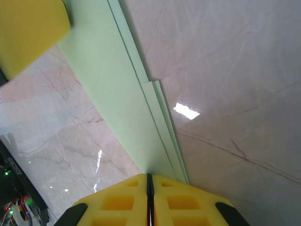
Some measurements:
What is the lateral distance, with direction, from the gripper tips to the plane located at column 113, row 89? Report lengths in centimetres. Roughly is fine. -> left 2 cm
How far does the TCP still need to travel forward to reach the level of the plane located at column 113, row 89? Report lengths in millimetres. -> roughly 18 mm
